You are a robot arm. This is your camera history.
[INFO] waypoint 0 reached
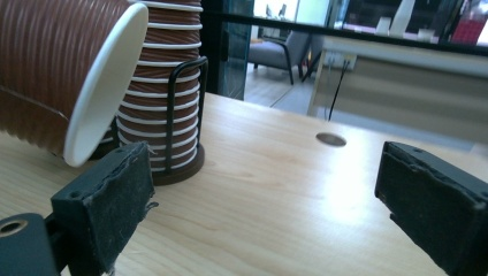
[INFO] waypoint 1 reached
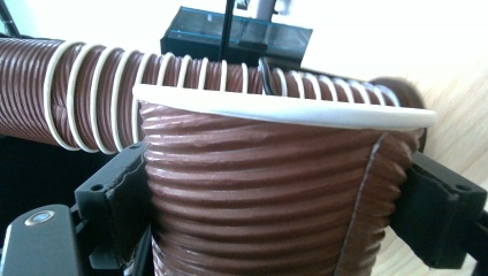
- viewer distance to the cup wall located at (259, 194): 0.06 m.
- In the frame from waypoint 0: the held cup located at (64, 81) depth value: 0.09 m.
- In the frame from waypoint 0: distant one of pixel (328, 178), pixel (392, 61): Pixel (392, 61).
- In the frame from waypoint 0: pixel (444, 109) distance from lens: 1.36 m.
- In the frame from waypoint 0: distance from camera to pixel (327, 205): 0.27 m.
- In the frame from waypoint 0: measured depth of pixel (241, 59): 2.08 m.
